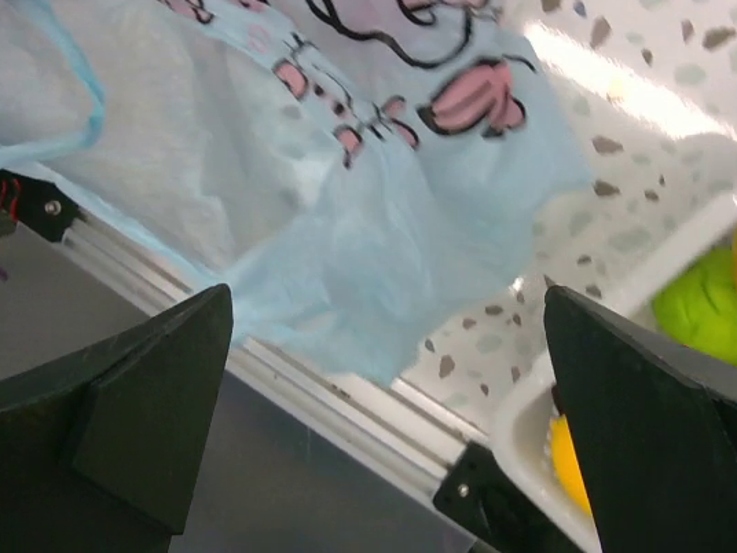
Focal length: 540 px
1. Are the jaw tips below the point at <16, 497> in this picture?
No.
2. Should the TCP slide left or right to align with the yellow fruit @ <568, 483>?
For the yellow fruit @ <568, 483>, it's right.
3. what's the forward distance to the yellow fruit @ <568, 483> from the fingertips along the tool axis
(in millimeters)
I'd say 8 millimeters.
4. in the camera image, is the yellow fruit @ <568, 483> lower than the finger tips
Yes.
